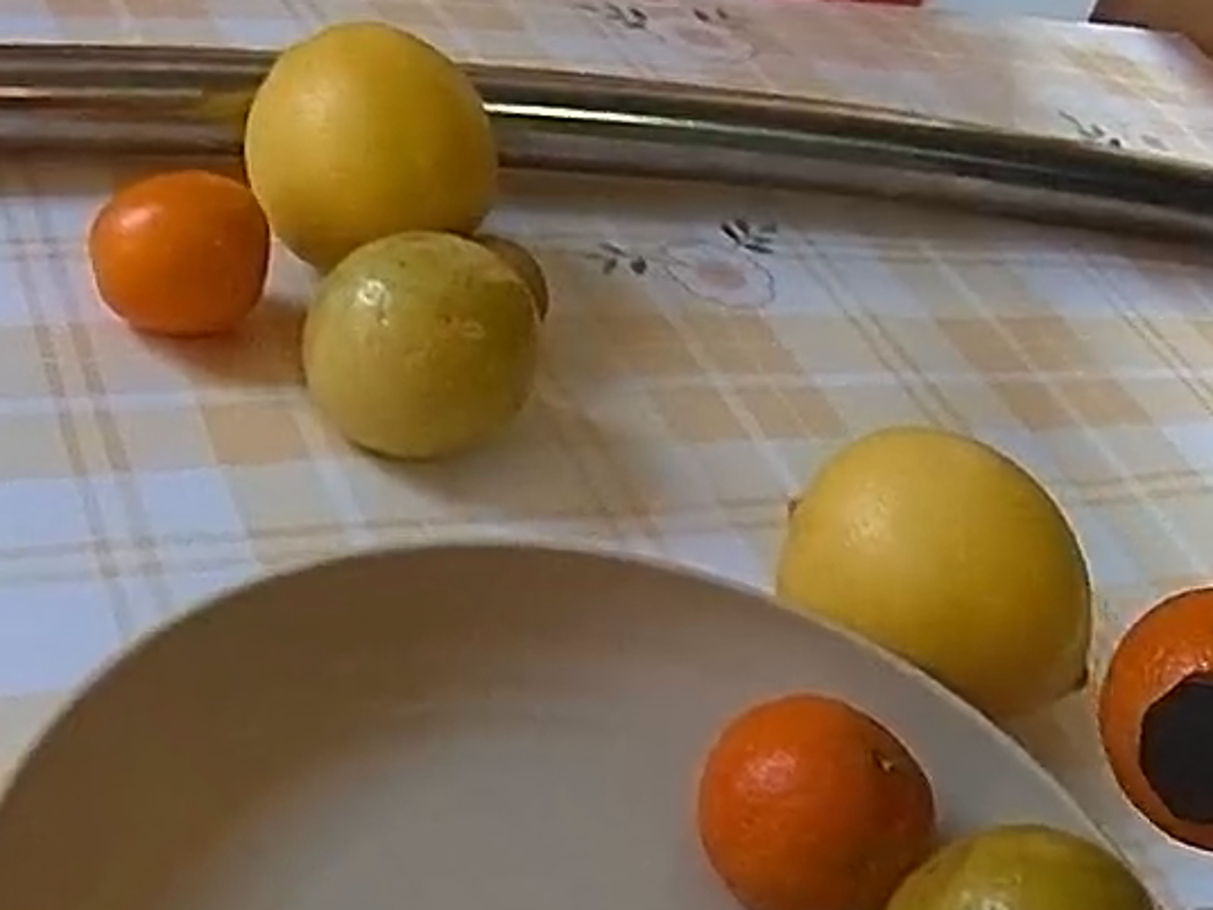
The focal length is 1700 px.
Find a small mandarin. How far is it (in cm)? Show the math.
Position in the image: (175, 252)
Opposite edges: (89, 256), (270, 256)
Size in the image = 270 − 89 = 181 px
Physical size ≈ 3.8 cm
Distance = focal length × physical size / size in the image = 1700 × 3.8 / 181 = 35.7 cm
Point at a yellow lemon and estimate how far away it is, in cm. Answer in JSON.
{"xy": [935, 564], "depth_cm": 29.7}
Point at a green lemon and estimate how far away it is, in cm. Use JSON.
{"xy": [422, 342], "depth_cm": 32.3}
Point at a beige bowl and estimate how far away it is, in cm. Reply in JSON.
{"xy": [410, 637], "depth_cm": 28.5}
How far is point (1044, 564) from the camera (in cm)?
29.9
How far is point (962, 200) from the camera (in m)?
0.483
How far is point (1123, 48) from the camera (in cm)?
68.4
